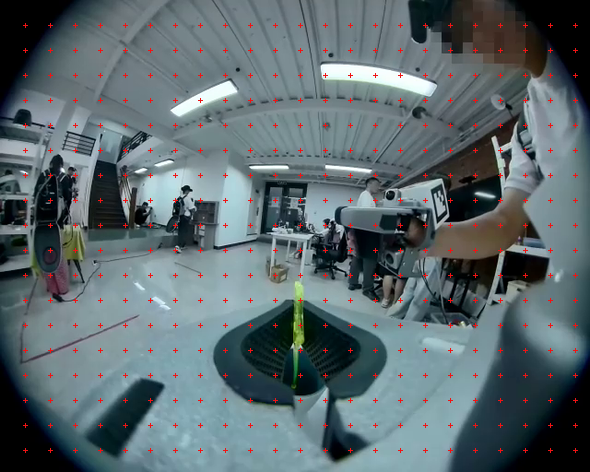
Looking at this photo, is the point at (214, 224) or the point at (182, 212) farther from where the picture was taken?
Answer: point at (214, 224)
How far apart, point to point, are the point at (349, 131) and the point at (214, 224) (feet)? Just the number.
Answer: 13.0
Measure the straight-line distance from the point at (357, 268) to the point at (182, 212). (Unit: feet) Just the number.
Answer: 12.9
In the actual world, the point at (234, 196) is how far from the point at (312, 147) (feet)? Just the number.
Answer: 8.6
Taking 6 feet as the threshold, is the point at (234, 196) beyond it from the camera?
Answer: yes
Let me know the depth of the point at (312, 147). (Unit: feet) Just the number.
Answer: 10.6
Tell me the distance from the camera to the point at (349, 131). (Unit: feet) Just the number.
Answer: 7.8
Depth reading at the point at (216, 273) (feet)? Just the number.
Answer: 7.2
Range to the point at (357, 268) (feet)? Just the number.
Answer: 7.5
